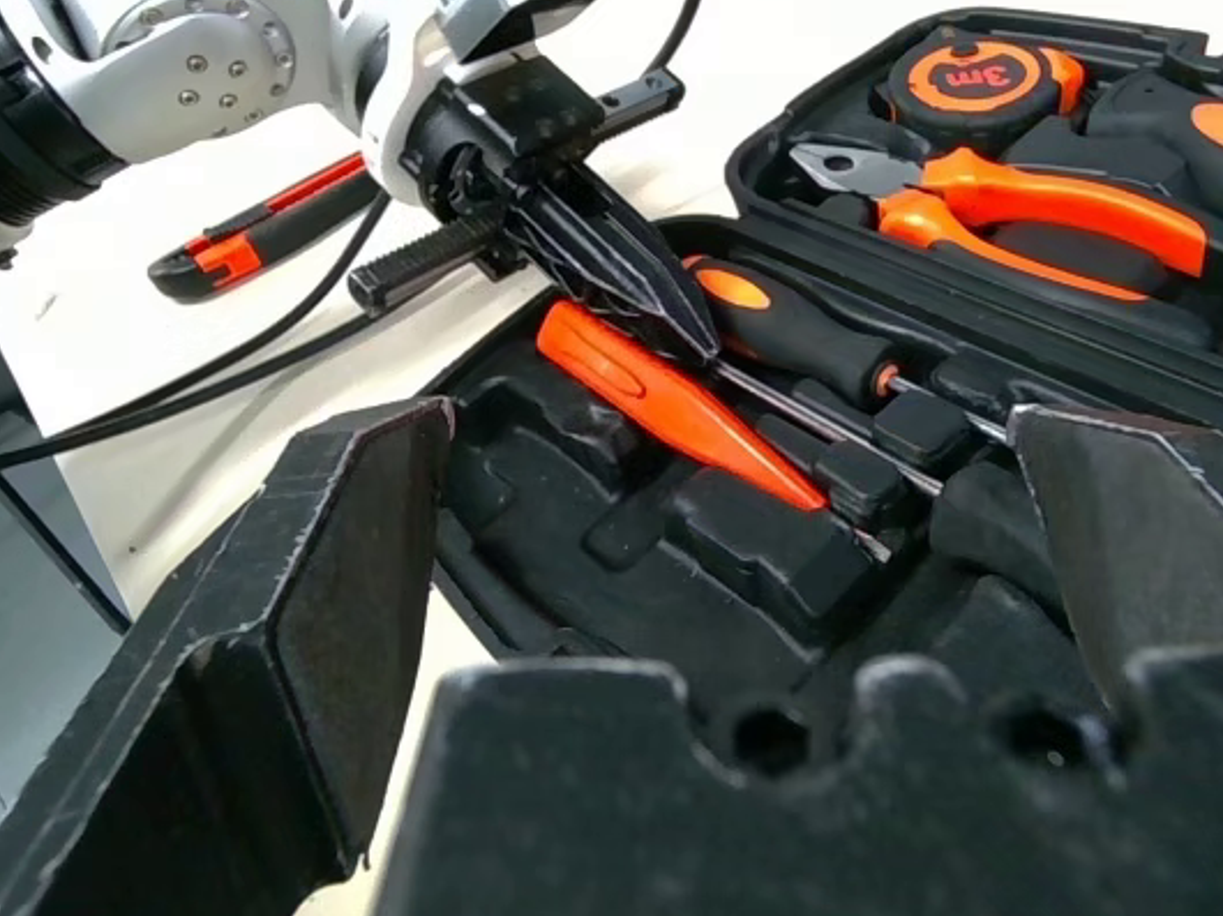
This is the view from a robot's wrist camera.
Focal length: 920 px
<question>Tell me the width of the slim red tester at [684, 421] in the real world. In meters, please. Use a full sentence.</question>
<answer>Side to side, the width of the slim red tester at [684, 421] is about 0.019 meters.</answer>
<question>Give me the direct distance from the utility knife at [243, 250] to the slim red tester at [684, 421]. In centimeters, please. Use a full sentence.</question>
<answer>In the real scene, the utility knife at [243, 250] and the slim red tester at [684, 421] are separated by 25.7 centimeters, point to point.</answer>
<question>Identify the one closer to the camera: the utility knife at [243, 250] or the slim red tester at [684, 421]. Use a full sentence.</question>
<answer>From the camera's viewpoint, the closer of the utility knife at [243, 250] and the slim red tester at [684, 421] is the slim red tester.</answer>
